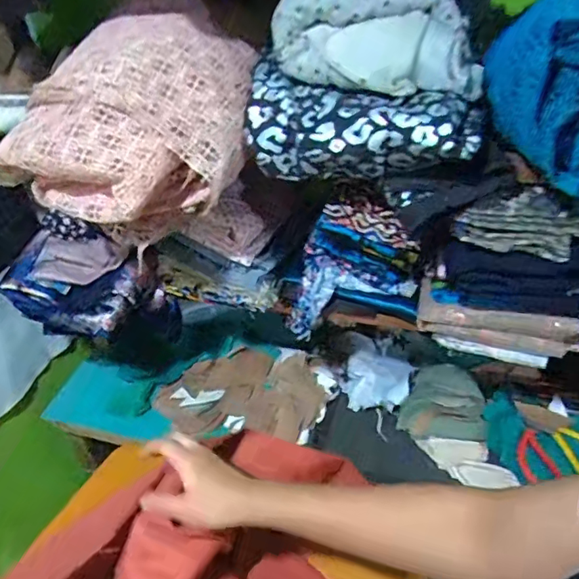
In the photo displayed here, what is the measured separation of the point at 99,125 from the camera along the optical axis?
56.2 cm

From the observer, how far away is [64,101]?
1.893 feet

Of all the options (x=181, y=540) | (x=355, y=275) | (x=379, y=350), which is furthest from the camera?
(x=379, y=350)

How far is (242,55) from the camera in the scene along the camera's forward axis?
0.664 m

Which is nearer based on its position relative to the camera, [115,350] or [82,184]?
[82,184]

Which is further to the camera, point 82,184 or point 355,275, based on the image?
point 355,275

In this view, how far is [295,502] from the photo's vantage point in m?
0.466

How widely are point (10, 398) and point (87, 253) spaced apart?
411 millimetres

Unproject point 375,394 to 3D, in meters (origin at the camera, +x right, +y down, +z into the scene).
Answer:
(0.151, 0.184, 0.910)

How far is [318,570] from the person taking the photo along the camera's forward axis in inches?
23.26

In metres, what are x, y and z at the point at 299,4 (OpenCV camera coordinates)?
(0.010, -0.302, 0.551)

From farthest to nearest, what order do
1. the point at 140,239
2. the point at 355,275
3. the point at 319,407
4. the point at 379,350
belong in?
the point at 379,350 → the point at 319,407 → the point at 355,275 → the point at 140,239

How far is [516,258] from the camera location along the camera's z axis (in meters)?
0.596

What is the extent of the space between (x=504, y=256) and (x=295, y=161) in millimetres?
263

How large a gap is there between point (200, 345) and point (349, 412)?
1.156 feet

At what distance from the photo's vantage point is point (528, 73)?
48.8 centimetres

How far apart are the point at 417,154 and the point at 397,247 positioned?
15.9 centimetres

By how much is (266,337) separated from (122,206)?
1.877 feet

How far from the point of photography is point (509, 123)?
0.544 metres

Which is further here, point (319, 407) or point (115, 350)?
point (115, 350)

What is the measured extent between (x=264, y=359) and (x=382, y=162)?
0.583m

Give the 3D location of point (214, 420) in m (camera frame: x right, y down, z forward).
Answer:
(-0.135, 0.236, 0.934)

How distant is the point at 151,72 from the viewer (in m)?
0.581
